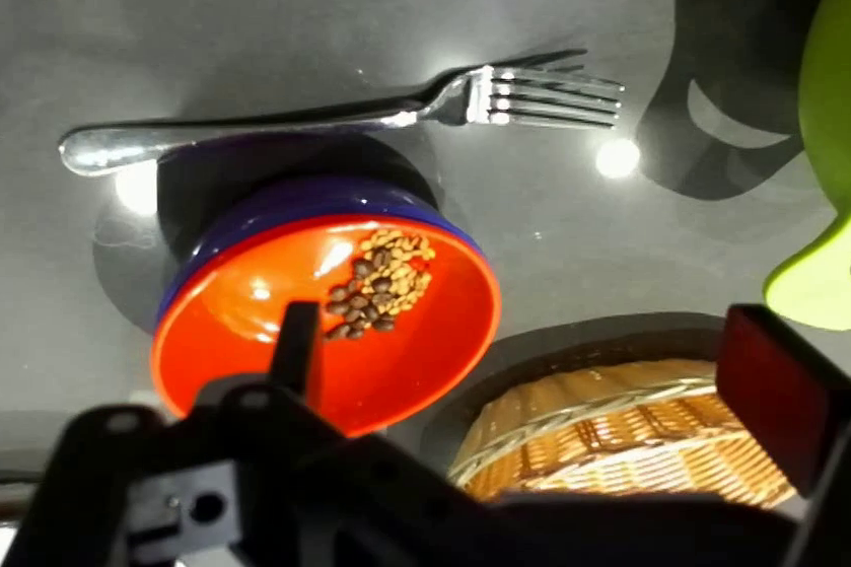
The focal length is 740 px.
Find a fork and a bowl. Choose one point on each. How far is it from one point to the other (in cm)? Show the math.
Fork: pixel (306, 128), depth ~ 28.2 cm
Bowl: pixel (396, 357), depth ~ 34.4 cm
Difference in the image plane ~ 10.2 cm
Depth difference = 34.4 - 28.2 = 6.2 cm
Total distance = sqrt(difference in the image plane**2 + depth difference**2) = sqrt(10.2**2 + 6.2**2) = 11.9 cm
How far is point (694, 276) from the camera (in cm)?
39.8
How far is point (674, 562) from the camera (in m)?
0.085
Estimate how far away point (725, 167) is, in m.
0.346
